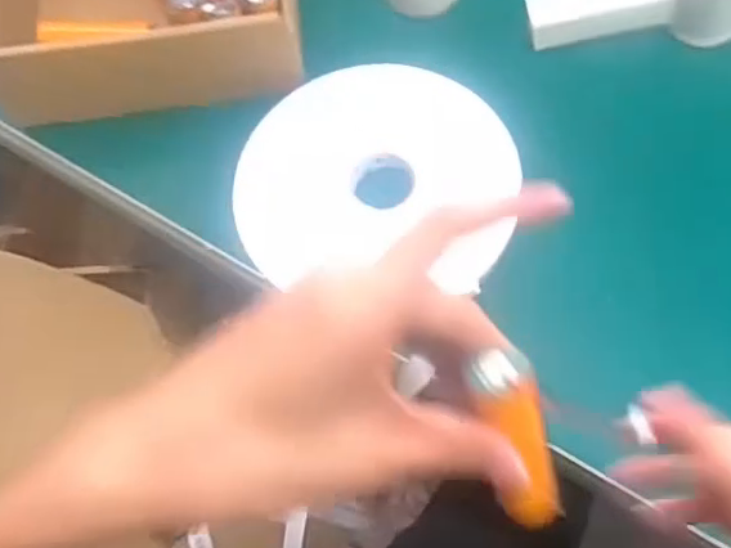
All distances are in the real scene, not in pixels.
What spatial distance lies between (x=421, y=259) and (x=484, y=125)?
0.237 metres

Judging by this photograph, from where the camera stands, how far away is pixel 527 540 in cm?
61.6

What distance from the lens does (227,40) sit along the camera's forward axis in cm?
59.5

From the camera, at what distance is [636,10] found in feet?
1.473

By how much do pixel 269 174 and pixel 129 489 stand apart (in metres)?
0.254

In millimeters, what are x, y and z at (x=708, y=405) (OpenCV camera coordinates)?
(323, 123, 670)

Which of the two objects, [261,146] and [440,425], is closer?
[440,425]

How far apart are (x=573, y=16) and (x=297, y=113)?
0.624 ft

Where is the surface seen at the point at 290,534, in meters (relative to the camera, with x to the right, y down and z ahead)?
(-0.062, 0.234, 0.729)

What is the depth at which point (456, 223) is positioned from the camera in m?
0.228

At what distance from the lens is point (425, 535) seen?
640mm

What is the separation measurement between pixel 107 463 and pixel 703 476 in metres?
0.185

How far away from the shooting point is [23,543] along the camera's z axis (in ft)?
0.754

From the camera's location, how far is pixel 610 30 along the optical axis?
0.459 m

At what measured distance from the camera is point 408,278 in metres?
0.226

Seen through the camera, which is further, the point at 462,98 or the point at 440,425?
the point at 462,98

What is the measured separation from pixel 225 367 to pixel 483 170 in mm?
257

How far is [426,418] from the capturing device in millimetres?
241

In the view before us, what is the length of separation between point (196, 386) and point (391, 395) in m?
0.057

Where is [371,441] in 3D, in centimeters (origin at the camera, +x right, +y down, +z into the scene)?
(0.3, 5.0, 23.4)
